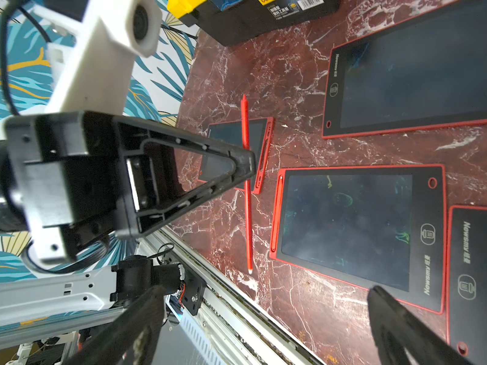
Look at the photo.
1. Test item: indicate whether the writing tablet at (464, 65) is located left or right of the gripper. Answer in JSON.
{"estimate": "right"}
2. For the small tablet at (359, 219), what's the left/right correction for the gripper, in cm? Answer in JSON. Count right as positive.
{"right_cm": 12.2}
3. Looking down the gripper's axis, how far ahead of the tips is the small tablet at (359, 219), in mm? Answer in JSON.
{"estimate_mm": 155}
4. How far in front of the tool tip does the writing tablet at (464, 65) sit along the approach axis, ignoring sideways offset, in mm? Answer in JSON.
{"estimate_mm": 192}
